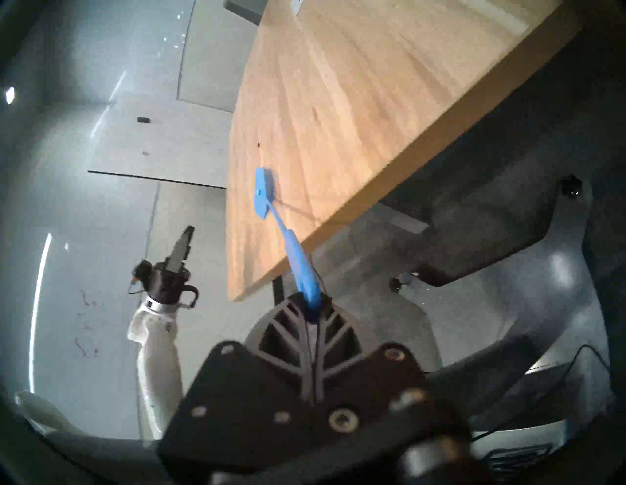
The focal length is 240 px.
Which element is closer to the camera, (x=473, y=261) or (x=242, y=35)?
(x=473, y=261)

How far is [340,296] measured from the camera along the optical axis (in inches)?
58.23

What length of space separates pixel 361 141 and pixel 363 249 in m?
1.13

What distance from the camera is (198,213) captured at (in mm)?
2312

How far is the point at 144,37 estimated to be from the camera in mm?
1925

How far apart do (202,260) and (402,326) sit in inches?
70.24

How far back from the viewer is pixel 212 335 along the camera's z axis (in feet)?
6.15

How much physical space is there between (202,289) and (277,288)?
0.69m

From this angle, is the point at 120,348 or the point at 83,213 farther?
the point at 83,213

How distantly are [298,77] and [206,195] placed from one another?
2304 millimetres

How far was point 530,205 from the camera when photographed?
2.055 feet

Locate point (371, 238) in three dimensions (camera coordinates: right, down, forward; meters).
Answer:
(0.332, 0.008, 1.274)

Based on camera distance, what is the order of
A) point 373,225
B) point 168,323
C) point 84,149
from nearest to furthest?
point 168,323
point 373,225
point 84,149

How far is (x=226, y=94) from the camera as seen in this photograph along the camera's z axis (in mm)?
2742

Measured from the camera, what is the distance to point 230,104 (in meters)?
2.86

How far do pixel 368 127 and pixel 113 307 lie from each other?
2.17m

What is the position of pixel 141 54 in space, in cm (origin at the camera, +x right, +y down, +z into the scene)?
(-181.8, -196.2, 206.7)

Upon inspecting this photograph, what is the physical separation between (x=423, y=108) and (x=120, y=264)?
7.550ft

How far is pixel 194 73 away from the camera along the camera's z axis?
242.6cm

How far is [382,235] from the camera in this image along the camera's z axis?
120.3 cm

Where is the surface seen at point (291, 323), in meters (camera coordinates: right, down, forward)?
(-0.008, 0.037, 0.101)

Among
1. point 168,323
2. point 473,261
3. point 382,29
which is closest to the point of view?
point 382,29

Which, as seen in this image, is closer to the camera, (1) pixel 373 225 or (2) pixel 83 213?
(1) pixel 373 225
